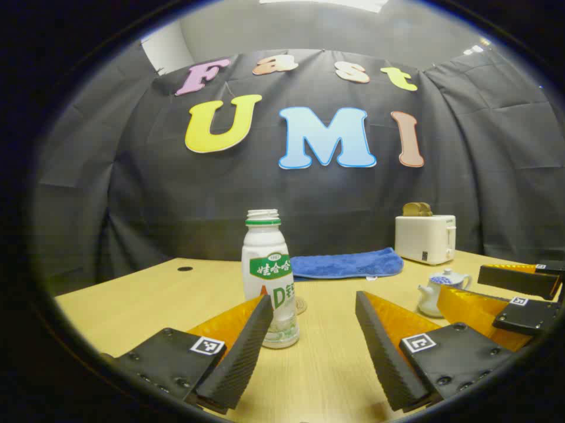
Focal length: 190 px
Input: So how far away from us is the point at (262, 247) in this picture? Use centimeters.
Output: 18.4
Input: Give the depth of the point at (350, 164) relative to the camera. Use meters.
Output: 0.604
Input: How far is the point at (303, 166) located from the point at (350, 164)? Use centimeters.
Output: 16.3
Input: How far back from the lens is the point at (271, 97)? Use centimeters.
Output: 66.0
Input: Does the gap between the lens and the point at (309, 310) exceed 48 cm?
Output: no
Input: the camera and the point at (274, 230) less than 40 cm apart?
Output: yes
